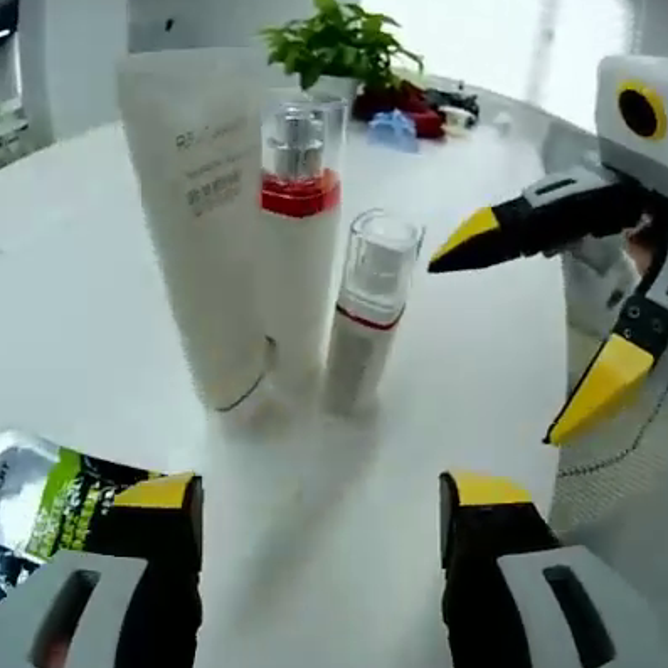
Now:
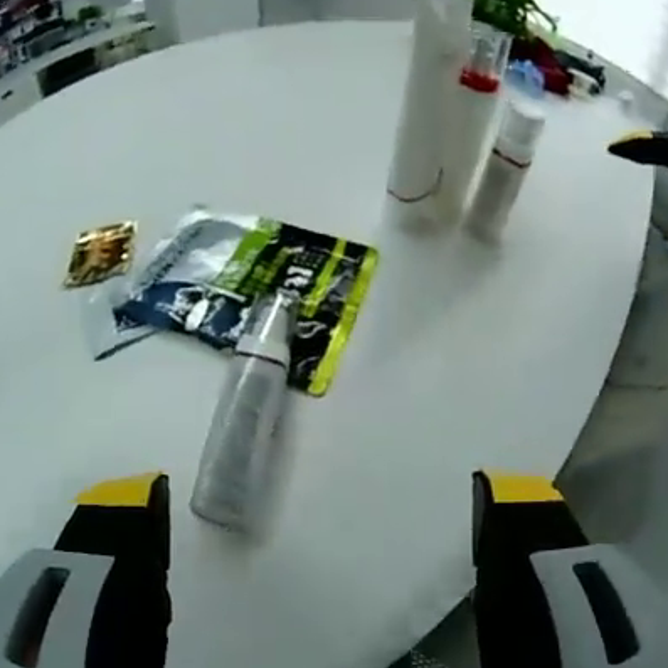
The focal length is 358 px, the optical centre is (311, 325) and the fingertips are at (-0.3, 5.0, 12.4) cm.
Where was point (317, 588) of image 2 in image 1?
out of view
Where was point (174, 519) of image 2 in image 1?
out of view
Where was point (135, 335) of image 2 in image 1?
out of view
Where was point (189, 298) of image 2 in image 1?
[9, 566]
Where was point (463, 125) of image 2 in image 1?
[289, 270]
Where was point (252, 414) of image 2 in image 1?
out of view
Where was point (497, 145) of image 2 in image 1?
[342, 300]
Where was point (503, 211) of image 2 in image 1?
[371, 381]
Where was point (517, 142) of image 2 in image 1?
[374, 291]
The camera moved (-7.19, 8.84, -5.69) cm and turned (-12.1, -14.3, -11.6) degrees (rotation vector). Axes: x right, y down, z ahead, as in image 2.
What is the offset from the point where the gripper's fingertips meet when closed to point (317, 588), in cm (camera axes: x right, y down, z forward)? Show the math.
In image 1: out of view, so can't triangulate
Estimated depth ≈ 13.7 cm
Right of the camera ≈ 0.3 cm
Down from the camera ≈ 12.5 cm
Offset = (right, down, depth) - fingertips = (0.3, 12.5, 13.7) - (-0.3, 5.0, 12.4) = (0.6, 7.5, 1.3) cm
Would closing now pinch that exact spot? no
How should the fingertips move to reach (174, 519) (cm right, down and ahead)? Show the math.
In image 1: out of view, so can't triangulate
Estimated depth ≈ 15.3 cm
Right of the camera ≈ -7.0 cm
Down from the camera ≈ 9.9 cm
Offset = (right, down, depth) - fingertips = (-7.0, 9.9, 15.3) - (-0.3, 5.0, 12.4) = (-6.7, 4.9, 2.9) cm
Would closing now pinch that exact spot? no
